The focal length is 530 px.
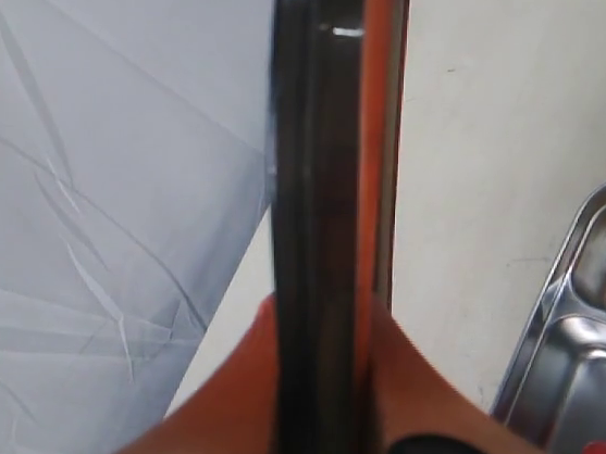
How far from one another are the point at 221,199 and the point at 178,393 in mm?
230

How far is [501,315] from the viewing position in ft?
1.324

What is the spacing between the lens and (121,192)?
1.939 ft

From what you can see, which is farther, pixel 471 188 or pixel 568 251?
pixel 471 188

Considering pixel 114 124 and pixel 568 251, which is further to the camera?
pixel 114 124

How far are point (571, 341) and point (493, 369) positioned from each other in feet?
0.224

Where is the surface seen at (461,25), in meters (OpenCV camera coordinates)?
(0.173, -0.219, 0.568)

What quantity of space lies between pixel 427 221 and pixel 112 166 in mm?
335

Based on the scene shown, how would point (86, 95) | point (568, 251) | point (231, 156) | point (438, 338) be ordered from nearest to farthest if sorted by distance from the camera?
point (568, 251) → point (438, 338) → point (86, 95) → point (231, 156)

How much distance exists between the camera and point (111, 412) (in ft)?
2.089

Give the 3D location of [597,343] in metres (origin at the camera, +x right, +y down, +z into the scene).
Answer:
(0.185, 0.073, 0.340)

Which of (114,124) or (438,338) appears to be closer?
(438,338)

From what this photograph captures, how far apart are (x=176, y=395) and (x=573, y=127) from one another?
483mm

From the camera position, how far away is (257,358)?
89 mm

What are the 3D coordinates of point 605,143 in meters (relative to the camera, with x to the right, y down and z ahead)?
(0.232, -0.064, 0.405)

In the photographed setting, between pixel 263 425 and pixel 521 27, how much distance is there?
0.538 metres

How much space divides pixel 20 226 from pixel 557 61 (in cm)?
52.5

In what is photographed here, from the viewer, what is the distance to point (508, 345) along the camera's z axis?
390 mm

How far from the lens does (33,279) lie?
21.71 inches

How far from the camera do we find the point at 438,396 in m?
0.078

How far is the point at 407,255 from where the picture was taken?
48.4cm

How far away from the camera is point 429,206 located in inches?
19.34

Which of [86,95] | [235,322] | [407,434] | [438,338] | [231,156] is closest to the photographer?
[407,434]
